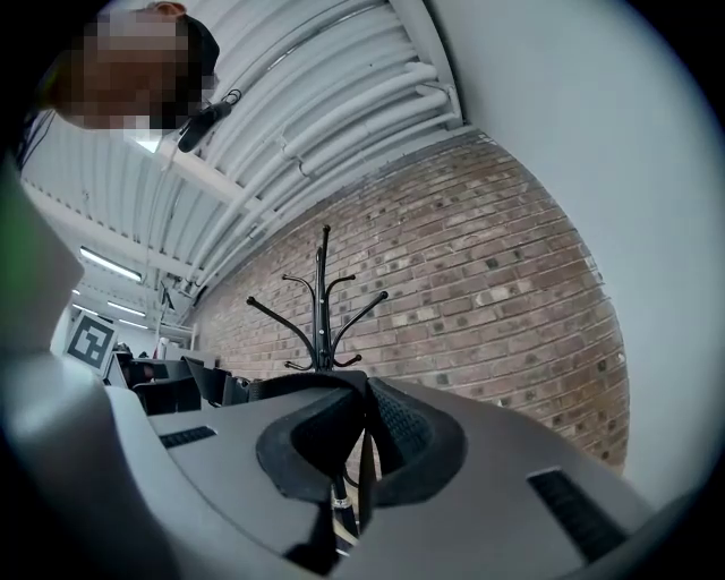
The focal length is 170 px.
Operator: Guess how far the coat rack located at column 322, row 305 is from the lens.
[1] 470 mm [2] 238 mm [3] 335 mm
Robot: 1
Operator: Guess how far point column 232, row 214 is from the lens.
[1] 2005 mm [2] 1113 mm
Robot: 2
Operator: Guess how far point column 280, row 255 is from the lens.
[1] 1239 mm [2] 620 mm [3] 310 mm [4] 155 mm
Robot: 1
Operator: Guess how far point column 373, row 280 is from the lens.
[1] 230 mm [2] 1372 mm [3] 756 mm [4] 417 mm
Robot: 3
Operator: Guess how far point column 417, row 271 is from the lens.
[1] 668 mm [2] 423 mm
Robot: 1
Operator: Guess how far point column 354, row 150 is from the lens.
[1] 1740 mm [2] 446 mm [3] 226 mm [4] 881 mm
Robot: 4
